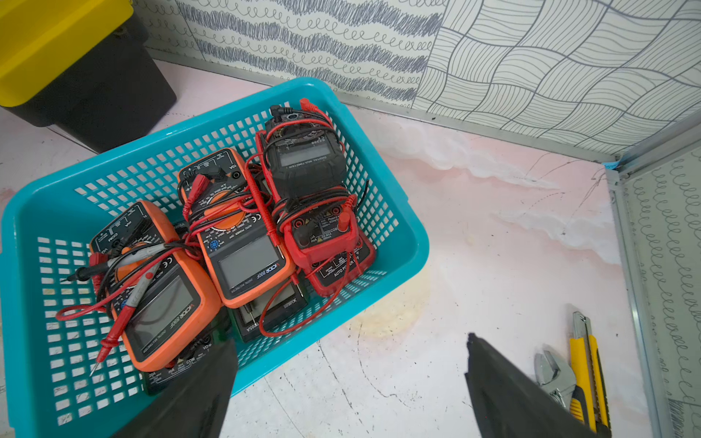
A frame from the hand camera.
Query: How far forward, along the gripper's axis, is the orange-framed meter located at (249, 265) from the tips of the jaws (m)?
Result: approximately 0.145m
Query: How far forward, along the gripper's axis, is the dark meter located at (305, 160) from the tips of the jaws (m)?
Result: approximately 0.153m
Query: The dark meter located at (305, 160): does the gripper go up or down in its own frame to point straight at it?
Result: up
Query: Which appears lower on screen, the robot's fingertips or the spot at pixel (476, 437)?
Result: the spot at pixel (476, 437)
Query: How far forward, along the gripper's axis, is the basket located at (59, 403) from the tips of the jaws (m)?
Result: approximately 0.049m
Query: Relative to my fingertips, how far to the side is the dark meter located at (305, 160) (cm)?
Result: left: 3.9cm
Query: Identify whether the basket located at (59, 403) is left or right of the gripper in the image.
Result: left
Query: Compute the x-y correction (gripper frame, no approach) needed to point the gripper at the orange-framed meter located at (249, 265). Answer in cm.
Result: left: 10.5cm; down: 7.2cm
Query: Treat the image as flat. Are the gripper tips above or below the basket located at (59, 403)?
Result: above
